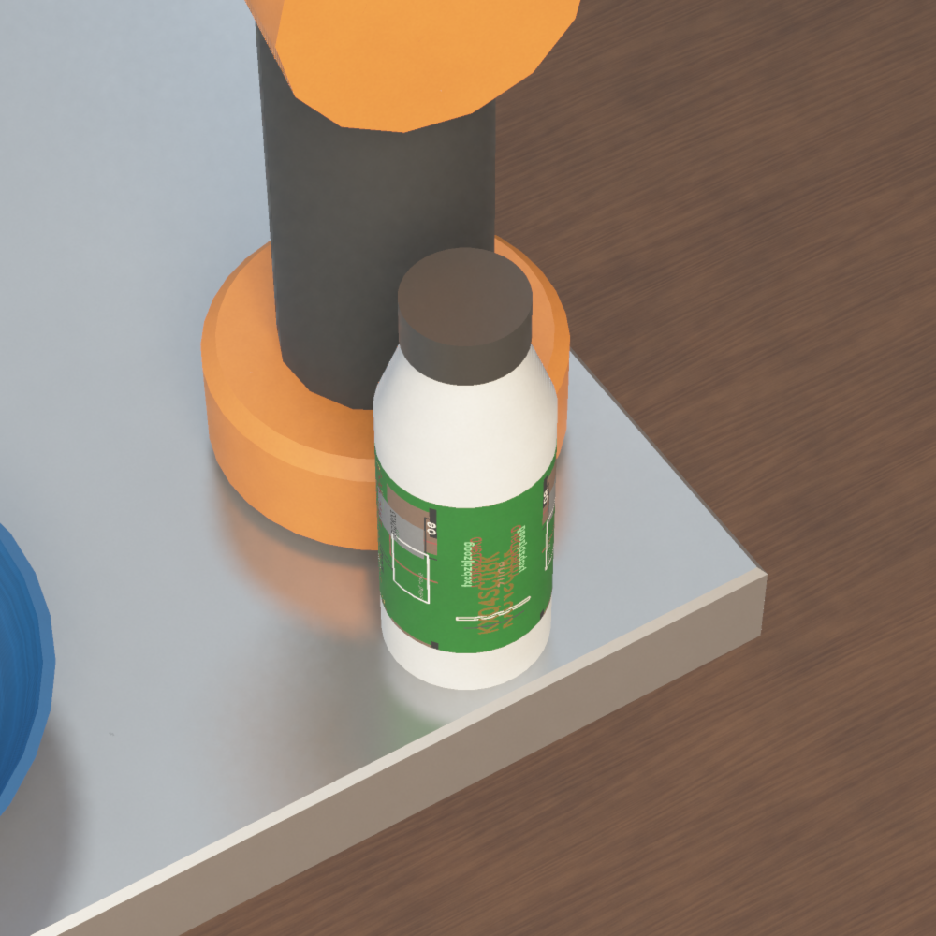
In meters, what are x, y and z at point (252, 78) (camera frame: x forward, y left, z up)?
(0.918, 0.063, 0.113)

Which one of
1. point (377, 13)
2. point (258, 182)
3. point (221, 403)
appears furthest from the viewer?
point (258, 182)

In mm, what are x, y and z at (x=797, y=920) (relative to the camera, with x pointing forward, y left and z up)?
(1710, -178, -245)

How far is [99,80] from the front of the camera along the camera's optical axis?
3.010ft

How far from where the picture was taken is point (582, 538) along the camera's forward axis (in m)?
0.81

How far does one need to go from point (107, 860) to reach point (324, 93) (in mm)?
193

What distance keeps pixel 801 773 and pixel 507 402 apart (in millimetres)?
1096

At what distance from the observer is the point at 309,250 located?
2.469 feet

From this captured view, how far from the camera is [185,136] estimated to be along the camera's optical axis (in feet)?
2.96

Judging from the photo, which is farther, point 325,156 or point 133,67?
point 133,67

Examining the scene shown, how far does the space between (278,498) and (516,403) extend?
10.8 cm

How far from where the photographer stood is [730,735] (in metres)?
1.79

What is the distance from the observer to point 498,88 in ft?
2.30

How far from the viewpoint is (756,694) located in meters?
1.81

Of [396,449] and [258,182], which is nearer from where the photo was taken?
[396,449]

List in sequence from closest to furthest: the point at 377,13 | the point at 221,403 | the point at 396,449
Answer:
the point at 377,13, the point at 396,449, the point at 221,403

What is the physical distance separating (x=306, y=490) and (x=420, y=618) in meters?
0.05

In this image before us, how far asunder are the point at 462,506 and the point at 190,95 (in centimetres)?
23.8

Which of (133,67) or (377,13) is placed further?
(133,67)

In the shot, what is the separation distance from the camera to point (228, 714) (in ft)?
2.53

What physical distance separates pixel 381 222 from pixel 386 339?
1.59 inches

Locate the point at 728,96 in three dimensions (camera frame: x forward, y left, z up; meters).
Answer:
(2.127, -0.176, 0.250)

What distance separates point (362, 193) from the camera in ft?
2.40
